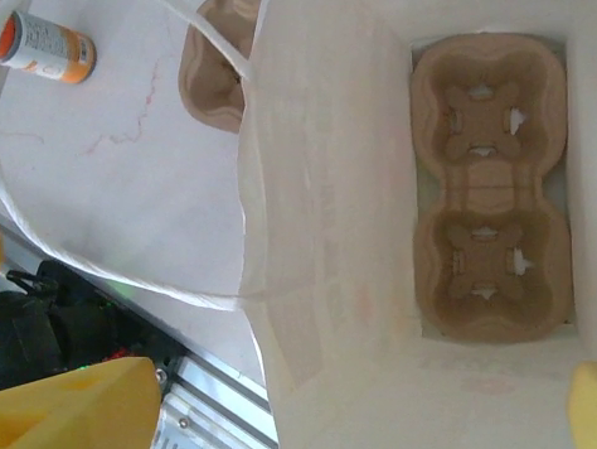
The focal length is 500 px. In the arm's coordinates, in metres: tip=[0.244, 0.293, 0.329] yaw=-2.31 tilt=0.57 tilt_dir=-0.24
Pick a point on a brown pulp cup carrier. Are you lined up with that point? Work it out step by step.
Brown pulp cup carrier: at (491, 188)
Spot straight below the gripper: (477, 261)
Offset right in the picture ~ 0.013 m
Offset up in the picture ~ 0.054 m
Picture right, in the arm's axes = (cos(yaw), sin(yaw)) = (cos(-2.31), sin(-2.31)) = (-0.674, -0.739)
Picture up, in the arm's axes = (-sin(yaw), cos(yaw)) = (0.739, -0.674)
Move = offset right * picture right + offset up * picture up = 0.013 * (-0.674, -0.739) + 0.054 * (0.739, -0.674) = (0.031, -0.046) m
New position = tip + move = (0.244, 0.293) + (0.031, -0.046) = (0.275, 0.247) m
Length of the move = sqrt(0.031**2 + (-0.046)**2) = 0.055 m
Lined up (within 0.02 m)? 0.055 >= 0.02, so no
